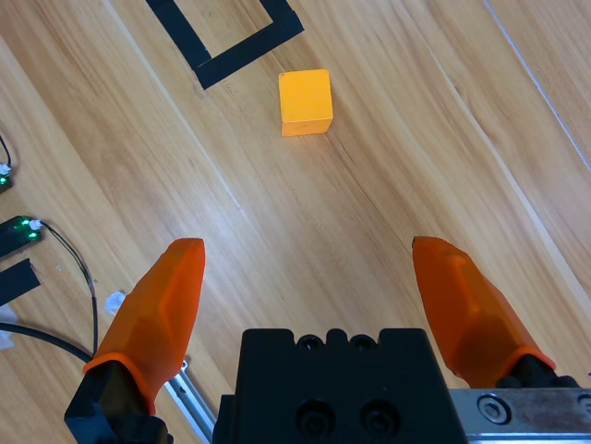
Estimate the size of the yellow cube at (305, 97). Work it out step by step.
Real size ≈ 4.8 cm
Opposite edges: (303, 71), (308, 133)
Apparent size = √((308 − 303)² + (133 − 71)²) = 62 px
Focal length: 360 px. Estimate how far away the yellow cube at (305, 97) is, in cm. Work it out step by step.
Depth = focal length × real size / apparent size = 360 × 4.8 / 62 = 27.9 cm
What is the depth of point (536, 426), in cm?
7.0
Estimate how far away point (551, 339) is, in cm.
32.5
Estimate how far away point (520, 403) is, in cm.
7.4
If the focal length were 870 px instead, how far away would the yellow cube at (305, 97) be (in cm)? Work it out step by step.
Depth = focal length × real size / apparent size = 870 × 4.8 / 62 = 67.4 cm
